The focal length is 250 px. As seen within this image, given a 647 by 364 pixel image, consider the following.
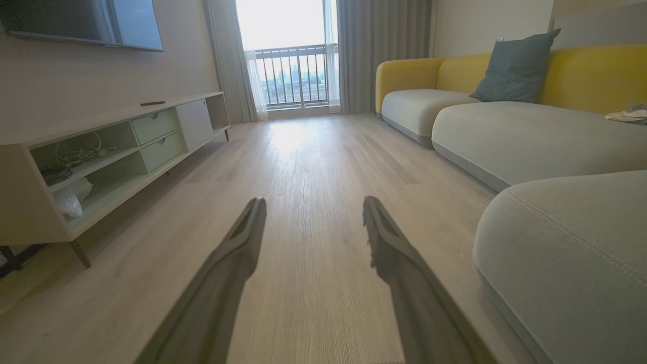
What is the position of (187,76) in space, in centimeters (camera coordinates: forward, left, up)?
(245.0, 133.4, 98.2)

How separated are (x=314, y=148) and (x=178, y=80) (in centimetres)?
141.7

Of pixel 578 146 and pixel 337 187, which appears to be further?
pixel 337 187

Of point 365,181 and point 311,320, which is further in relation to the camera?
point 365,181

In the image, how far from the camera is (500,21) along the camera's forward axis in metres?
2.15

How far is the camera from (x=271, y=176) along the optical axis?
163.1 cm

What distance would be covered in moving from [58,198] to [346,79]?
10.769 feet

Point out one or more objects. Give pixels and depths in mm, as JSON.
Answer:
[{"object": "seat", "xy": [566, 242], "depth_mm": 405}, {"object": "balcony door", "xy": [293, 56], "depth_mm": 3454}, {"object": "blue pillow", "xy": [516, 69], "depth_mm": 1518}, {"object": "long low cabinet", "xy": [101, 157], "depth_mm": 1050}]

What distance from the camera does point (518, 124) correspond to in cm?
105.5

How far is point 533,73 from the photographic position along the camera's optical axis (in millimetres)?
1448

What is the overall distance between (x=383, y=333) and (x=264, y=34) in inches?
143.18

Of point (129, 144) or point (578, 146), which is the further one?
point (129, 144)

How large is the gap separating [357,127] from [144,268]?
227.3cm

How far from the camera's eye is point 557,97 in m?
1.35

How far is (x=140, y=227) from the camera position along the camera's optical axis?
116.7 centimetres

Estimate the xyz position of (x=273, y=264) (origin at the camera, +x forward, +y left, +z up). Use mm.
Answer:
(878, 170, -318)

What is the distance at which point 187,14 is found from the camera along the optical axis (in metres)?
2.55

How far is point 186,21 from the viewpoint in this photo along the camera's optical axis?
249.1cm
